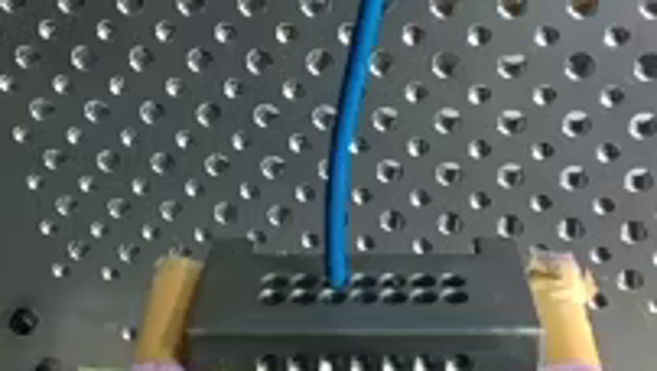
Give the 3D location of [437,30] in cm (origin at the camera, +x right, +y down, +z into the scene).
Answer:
(3.3, -4.7, 29.3)

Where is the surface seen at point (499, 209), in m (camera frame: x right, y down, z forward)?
(0.057, 0.008, 0.324)

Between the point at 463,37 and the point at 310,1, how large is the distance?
0.158 feet

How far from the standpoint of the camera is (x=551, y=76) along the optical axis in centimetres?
29.4

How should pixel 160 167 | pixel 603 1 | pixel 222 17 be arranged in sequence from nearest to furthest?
pixel 603 1, pixel 222 17, pixel 160 167

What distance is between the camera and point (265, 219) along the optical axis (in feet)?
1.13

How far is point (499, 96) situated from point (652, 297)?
0.09m

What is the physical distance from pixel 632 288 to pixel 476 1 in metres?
0.12

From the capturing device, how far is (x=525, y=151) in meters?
0.31

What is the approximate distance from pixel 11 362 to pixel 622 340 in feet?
0.80

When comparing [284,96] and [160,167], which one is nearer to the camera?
[284,96]

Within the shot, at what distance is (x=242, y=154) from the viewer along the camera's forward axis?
331mm

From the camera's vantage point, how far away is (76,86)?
328 mm

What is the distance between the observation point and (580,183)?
31.5 centimetres

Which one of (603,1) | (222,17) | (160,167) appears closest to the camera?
(603,1)

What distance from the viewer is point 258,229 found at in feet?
1.14

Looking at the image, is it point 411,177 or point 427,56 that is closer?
point 427,56

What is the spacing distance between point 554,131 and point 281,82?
8.8 cm

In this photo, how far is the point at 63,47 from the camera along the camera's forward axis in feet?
1.05

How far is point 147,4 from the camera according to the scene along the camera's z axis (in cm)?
30.6

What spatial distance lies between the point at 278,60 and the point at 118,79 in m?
0.06

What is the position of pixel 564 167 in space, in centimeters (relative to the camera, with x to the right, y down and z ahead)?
(7.5, -0.6, 31.1)

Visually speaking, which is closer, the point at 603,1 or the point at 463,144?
the point at 603,1
